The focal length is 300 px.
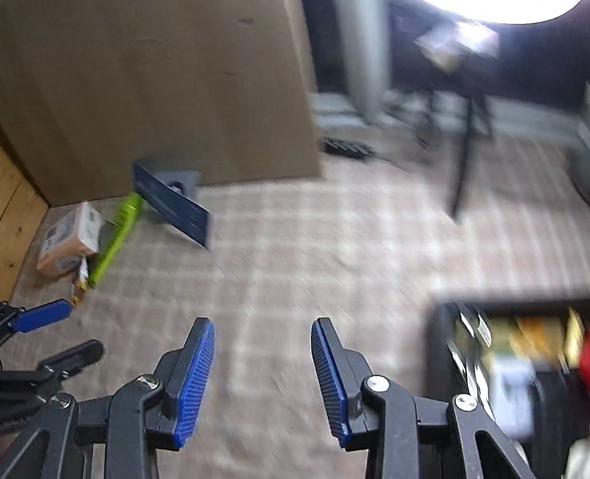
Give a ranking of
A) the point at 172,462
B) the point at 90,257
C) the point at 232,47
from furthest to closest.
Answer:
the point at 90,257
the point at 232,47
the point at 172,462

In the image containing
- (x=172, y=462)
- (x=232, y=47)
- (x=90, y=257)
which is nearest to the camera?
(x=172, y=462)

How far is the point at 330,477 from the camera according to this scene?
19.1cm

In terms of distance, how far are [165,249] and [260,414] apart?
0.224 m

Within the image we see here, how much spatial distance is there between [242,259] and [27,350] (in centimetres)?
36.4

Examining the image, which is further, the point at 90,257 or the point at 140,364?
the point at 90,257

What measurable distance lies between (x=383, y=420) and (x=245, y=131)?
1.098 ft

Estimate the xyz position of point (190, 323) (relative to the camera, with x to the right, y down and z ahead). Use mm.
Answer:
(-106, 87, 289)

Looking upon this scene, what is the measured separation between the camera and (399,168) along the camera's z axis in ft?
1.155

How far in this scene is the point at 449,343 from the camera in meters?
0.217

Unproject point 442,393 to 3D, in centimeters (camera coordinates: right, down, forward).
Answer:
(12.3, 12.2, 20.0)

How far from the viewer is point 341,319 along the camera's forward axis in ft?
0.884

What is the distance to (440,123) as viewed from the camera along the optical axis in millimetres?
384

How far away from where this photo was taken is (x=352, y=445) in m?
0.067

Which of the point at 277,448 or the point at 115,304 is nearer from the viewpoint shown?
the point at 277,448

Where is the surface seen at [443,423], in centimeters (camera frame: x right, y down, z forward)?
(4.3, 5.0, 6.4)

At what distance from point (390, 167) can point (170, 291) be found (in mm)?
301

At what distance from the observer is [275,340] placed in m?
0.268

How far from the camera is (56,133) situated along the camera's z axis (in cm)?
33.8

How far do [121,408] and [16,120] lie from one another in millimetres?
536

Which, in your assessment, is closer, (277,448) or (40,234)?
(277,448)

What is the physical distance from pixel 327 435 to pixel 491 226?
0.896 ft

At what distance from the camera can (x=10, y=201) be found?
0.367m
